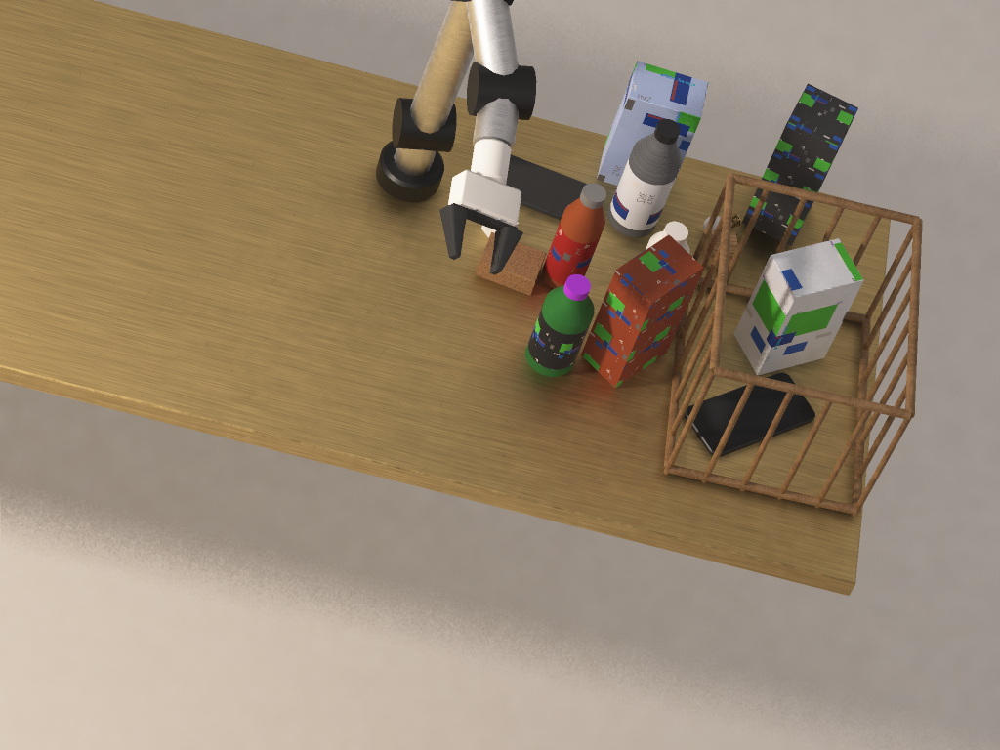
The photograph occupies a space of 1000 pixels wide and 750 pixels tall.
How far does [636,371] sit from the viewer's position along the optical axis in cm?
399.0

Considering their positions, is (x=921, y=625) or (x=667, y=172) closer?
(x=667, y=172)

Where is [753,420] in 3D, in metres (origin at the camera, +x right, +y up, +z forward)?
(0.311, -0.056, 3.985)

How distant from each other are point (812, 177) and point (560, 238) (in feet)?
1.111

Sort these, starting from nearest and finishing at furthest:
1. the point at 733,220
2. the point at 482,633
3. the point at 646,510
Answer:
the point at 646,510 → the point at 733,220 → the point at 482,633

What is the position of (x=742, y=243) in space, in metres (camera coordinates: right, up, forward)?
(0.300, 0.163, 4.024)

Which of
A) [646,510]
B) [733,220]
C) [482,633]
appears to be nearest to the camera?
[646,510]

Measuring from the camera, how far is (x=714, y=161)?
5.341 m

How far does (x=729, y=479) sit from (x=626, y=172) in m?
0.423

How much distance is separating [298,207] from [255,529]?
32.36 inches

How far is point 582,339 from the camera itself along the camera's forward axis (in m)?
3.924

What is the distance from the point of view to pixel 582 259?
157.35 inches

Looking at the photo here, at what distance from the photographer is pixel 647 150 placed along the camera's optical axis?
4.019 m

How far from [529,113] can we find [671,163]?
0.330 metres

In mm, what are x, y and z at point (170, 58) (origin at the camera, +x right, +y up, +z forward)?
(-418, 402, 4128)

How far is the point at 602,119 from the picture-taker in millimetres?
5340

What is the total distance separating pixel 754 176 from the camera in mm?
4231

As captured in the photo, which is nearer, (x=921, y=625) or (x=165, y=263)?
(x=165, y=263)

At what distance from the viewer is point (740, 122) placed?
5.405 m

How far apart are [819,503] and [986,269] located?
150.2 cm

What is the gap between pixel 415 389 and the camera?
3910mm

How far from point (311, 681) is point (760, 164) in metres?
1.294

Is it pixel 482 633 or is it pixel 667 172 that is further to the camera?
pixel 482 633
